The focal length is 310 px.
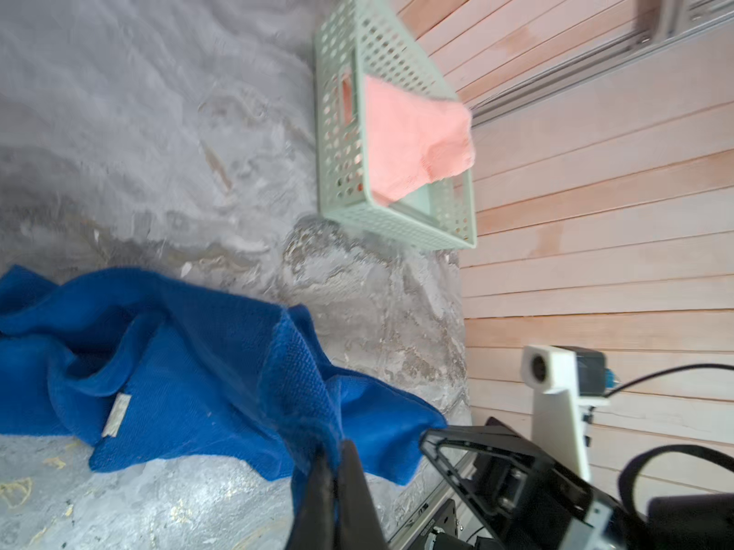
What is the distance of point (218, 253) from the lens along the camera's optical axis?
264mm

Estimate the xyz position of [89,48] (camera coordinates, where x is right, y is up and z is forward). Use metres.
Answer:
(-0.197, 0.151, 0.203)

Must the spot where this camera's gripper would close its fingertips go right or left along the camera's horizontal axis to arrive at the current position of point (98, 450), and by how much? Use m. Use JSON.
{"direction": "left", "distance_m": 0.157}

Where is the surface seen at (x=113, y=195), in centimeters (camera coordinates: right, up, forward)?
(-18.2, 5.3, 20.4)

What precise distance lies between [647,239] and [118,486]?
829 mm

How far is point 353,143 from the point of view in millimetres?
339

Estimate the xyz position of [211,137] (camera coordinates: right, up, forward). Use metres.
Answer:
(-0.143, 0.117, 0.270)

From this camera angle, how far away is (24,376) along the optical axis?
0.148 metres

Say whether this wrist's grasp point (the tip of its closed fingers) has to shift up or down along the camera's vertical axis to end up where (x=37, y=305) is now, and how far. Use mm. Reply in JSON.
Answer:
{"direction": "up", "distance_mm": 38}

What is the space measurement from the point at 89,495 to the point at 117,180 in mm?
198

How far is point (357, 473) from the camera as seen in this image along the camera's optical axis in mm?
77

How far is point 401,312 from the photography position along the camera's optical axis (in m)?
0.510

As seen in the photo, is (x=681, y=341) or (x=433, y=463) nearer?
(x=433, y=463)

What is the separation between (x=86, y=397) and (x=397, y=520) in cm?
43.8

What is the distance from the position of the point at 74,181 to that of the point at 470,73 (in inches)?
27.44

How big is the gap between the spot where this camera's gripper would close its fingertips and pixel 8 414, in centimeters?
18.9

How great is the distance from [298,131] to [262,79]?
6.1 centimetres

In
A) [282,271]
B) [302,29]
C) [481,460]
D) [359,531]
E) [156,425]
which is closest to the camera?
[359,531]

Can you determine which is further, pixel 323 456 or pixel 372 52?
pixel 372 52

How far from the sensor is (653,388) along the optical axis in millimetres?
614

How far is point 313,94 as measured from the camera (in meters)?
0.391

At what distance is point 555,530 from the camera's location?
208 millimetres

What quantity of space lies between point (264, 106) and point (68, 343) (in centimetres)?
27.0

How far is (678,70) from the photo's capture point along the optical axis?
1.981ft

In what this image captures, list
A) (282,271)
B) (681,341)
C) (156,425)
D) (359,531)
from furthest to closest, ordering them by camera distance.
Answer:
(681,341) > (282,271) > (156,425) > (359,531)

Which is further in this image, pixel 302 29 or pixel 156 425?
pixel 302 29

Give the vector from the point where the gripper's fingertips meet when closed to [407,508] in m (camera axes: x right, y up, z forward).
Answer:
(0.069, -0.277, 0.374)
